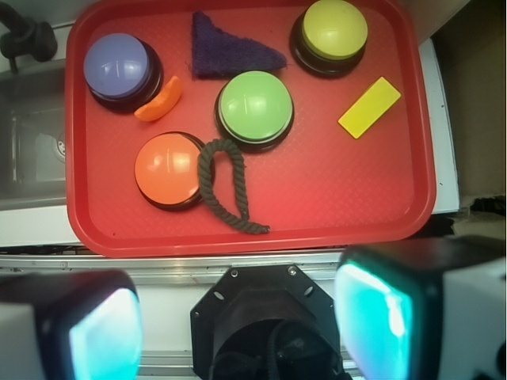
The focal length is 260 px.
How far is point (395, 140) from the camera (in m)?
0.29
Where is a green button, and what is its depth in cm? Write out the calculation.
Location: (255, 107)
Opposite edges: (226, 85), (286, 133)
Span in the image = √((286 - 226)² + (133 - 85)²) = 77 px
Physical span ≈ 7.8 cm
Distance from the camera = focal length · physical span / span in the image = 260 · 7.8 / 77 = 26.3 cm
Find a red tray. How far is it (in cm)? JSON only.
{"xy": [349, 205], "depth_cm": 29.0}
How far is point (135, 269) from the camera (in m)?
0.28
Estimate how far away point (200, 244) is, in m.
0.28
